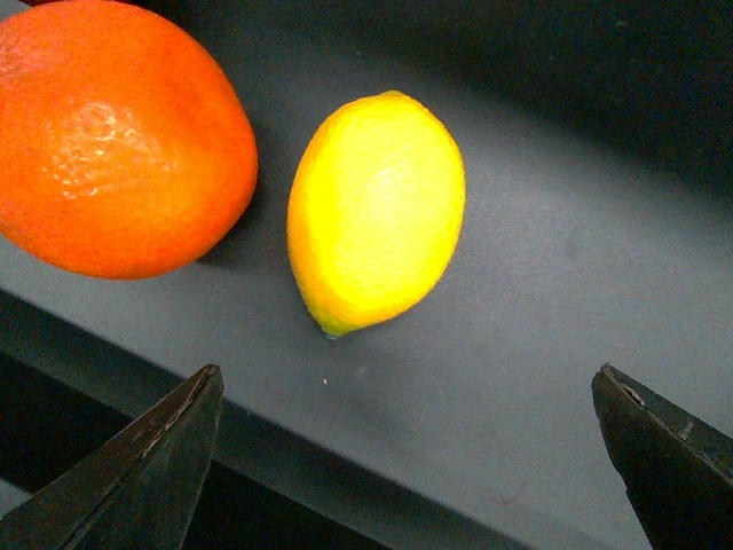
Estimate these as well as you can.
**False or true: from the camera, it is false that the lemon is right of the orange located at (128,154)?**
False.

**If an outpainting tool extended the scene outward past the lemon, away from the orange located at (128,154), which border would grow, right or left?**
Right.

